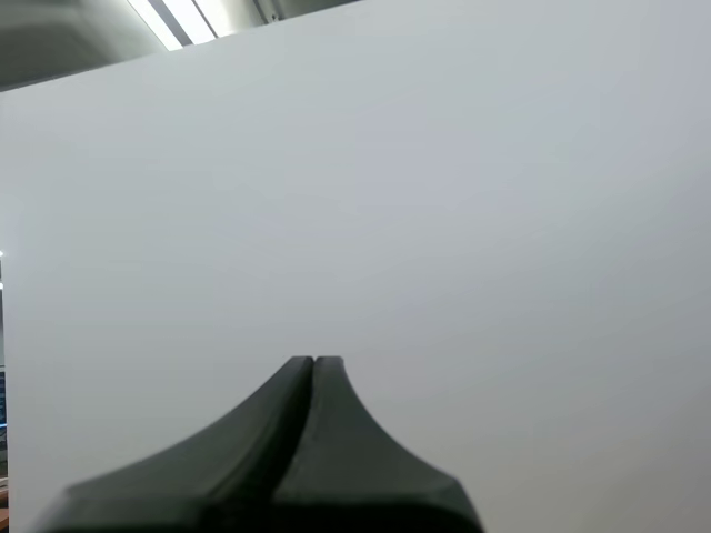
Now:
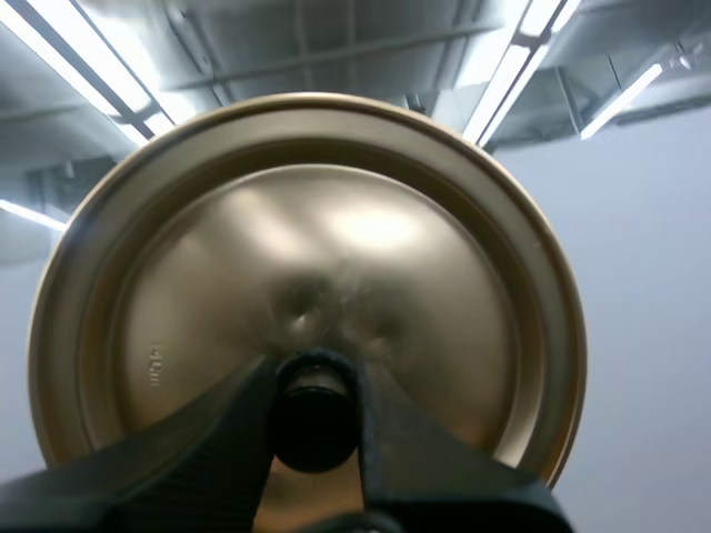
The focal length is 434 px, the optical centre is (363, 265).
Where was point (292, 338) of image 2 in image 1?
out of view
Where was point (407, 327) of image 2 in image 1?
out of view
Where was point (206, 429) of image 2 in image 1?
on the gripper
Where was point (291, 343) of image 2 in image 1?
out of view
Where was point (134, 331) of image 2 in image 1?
out of view
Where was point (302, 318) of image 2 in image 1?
out of view
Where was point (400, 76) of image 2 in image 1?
hidden
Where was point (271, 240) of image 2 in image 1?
out of view
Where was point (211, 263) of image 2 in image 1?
out of view
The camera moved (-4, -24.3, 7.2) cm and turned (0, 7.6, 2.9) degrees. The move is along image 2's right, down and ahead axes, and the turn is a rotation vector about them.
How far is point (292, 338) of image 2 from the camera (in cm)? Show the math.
In image 1: out of view, so can't triangulate
Depth by eye ≈ 14.9 cm
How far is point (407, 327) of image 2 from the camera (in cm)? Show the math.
In image 1: out of view, so can't triangulate
Depth by eye ≈ 15.4 cm
